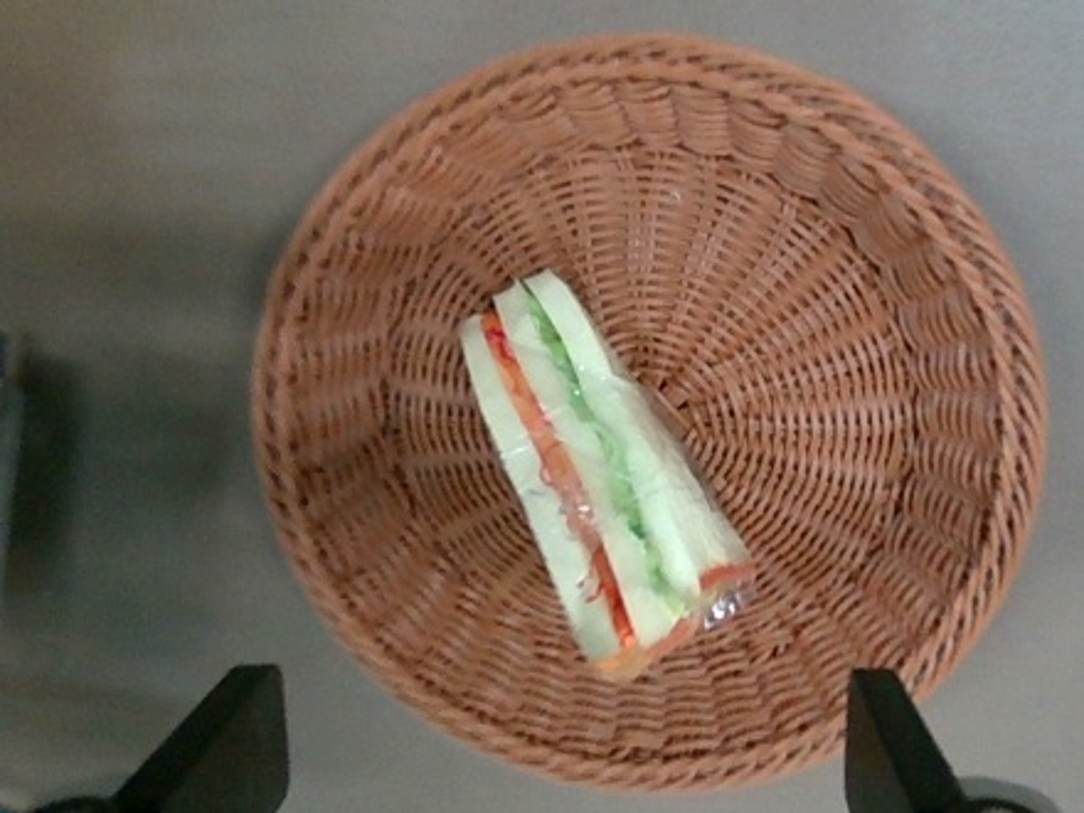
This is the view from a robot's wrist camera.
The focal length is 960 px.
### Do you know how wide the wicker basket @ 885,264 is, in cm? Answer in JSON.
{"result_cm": 29.1}

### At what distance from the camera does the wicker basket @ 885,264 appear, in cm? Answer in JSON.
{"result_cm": 36.1}

